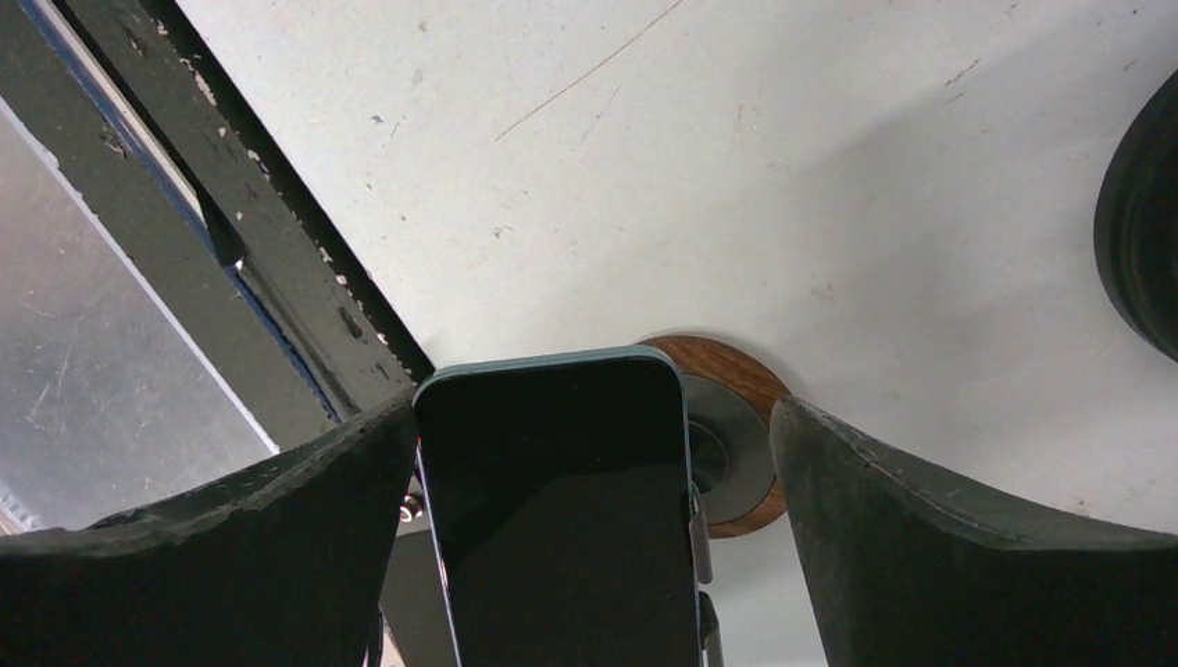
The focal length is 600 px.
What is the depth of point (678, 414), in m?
0.147
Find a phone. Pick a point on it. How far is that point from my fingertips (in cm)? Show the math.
Where the fingertips would meet: at (591, 406), depth ≈ 14.9 cm
Phone: at (553, 455), depth ≈ 15.1 cm
Ahead = object depth - fingertip depth = 15.1 - 14.9 = 0.2 cm
Right of the fingertips ≈ -0.9 cm
Down from the fingertips ≈ 1.2 cm
Total distance = √(ahead² + right² + down²) = √(0.2² + (-0.9)² + 1.2²) = 1.5 cm
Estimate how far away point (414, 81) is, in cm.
22.9
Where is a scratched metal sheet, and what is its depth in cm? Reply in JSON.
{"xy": [128, 427], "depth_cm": 39.2}
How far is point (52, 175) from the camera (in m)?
0.317
